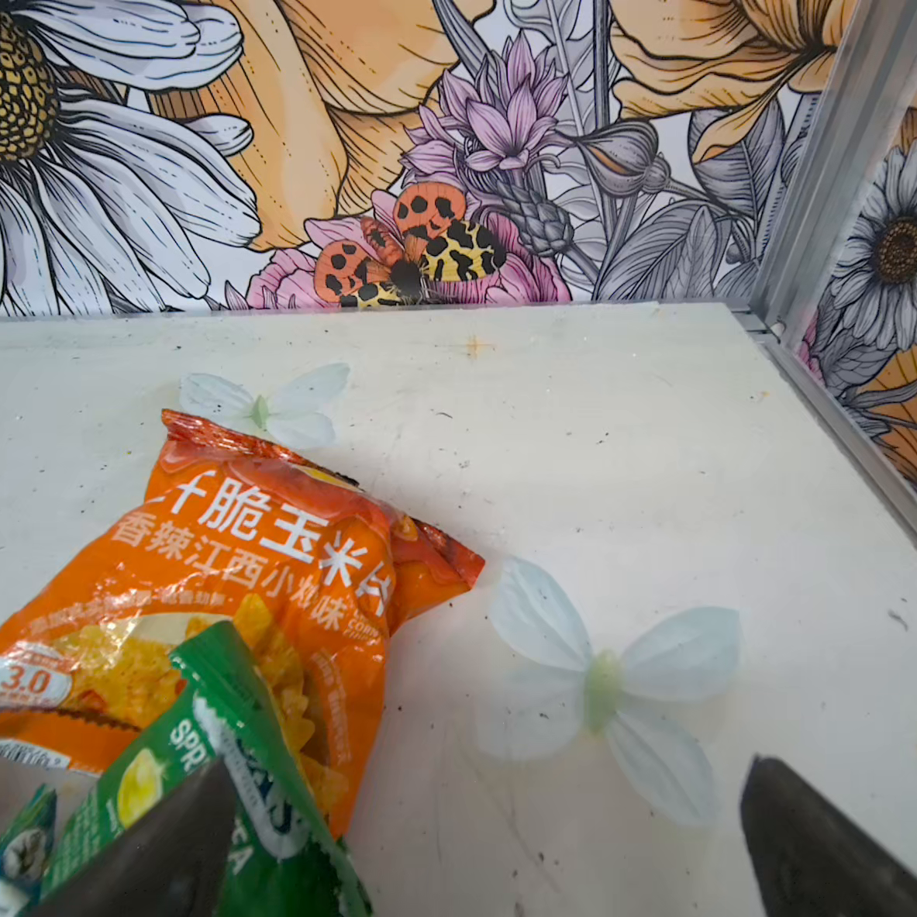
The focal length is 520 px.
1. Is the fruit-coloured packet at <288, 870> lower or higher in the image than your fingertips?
lower
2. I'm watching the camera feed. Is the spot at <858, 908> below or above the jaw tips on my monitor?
below
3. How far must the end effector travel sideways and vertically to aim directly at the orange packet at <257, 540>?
left: 6.8 cm, up: 0.4 cm
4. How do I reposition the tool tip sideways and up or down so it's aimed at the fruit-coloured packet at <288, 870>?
left: 4.0 cm, down: 2.5 cm
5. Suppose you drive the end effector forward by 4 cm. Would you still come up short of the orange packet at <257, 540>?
yep
